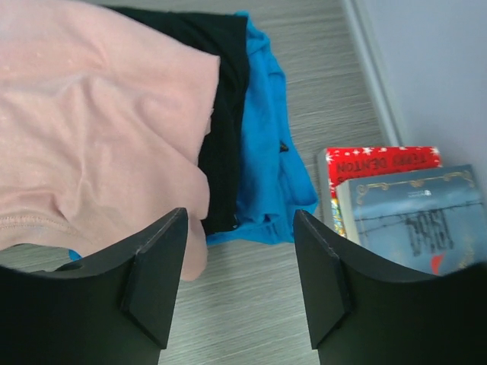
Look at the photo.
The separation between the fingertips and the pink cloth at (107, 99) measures 146 mm.
